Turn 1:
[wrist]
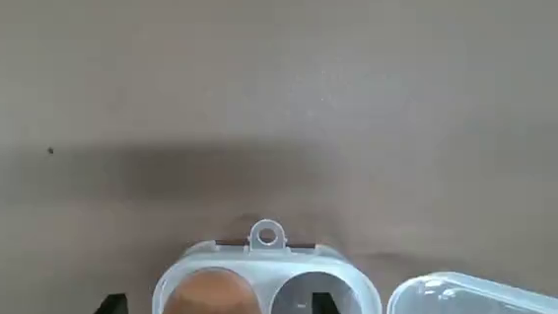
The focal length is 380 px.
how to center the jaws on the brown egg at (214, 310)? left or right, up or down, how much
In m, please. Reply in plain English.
The offset is 0.003 meters to the left and 0.004 meters down.

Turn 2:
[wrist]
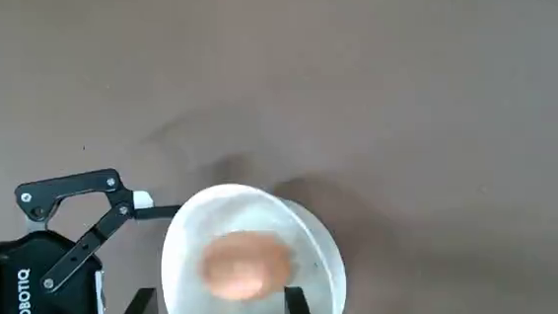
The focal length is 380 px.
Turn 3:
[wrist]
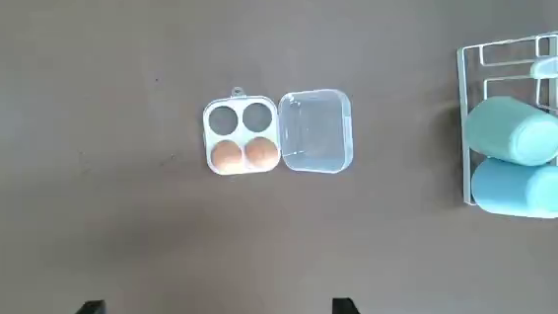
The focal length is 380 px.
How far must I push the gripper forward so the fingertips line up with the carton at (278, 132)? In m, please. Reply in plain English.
0.378 meters along the approach axis.

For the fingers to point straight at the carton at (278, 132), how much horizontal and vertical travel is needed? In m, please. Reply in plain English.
Move 0.055 meters to the right and 0.059 meters up to align with the carton at (278, 132).

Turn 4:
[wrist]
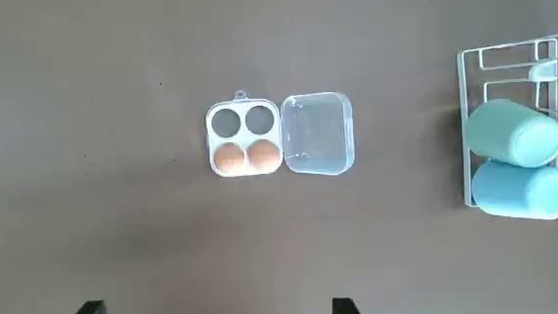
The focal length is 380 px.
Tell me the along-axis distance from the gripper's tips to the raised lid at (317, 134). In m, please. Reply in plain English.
Estimated 0.366 meters.

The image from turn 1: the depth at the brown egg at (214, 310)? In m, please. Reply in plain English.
Close to 0.156 meters.

